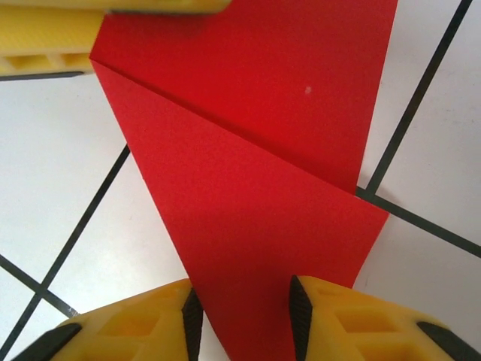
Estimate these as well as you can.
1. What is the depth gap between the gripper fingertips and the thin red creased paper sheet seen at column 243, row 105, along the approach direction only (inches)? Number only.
1.9
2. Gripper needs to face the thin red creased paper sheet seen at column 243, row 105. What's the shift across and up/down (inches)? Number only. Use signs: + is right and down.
(0.0, -1.9)
